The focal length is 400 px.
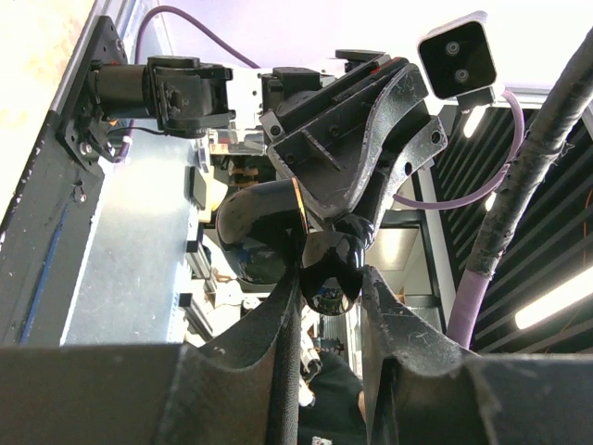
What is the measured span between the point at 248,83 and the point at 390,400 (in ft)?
1.503

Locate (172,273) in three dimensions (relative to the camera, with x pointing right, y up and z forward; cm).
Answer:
(-24.1, -10.1, 81.3)

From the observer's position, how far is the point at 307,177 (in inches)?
8.18

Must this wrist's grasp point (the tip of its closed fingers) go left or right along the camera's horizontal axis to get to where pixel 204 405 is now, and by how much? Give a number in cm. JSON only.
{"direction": "left", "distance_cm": 2.3}

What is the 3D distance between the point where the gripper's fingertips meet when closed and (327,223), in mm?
30

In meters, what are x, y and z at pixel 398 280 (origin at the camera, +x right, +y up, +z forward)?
(1.133, -0.638, 4.335)

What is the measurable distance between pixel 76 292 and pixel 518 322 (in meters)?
3.237

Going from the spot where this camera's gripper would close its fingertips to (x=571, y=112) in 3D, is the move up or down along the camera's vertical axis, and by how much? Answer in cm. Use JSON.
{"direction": "up", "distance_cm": 4.2}

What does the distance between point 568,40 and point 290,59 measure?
0.559 m

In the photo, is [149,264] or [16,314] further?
[149,264]

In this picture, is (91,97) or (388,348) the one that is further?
(91,97)

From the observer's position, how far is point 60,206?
424 mm

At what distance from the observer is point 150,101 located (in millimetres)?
475

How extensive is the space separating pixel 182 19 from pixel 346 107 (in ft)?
2.132

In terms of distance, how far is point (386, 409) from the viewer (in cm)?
7.9

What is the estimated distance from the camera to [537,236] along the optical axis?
115.55 inches

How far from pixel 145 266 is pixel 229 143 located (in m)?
0.559

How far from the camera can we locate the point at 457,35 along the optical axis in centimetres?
23.5

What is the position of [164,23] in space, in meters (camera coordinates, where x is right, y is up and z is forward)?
(-0.241, 0.365, 0.755)

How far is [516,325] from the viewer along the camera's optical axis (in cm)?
311.3

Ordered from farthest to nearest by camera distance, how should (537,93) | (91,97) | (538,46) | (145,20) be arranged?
(537,93), (538,46), (145,20), (91,97)

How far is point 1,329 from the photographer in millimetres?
344

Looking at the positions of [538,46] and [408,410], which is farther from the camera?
[538,46]

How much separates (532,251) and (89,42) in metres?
3.315

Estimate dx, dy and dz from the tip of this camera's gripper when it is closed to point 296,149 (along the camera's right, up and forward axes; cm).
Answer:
(-1.3, 6.0, 7.7)

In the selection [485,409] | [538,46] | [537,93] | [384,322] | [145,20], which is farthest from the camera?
[537,93]

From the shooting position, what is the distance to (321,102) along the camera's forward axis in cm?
24.2
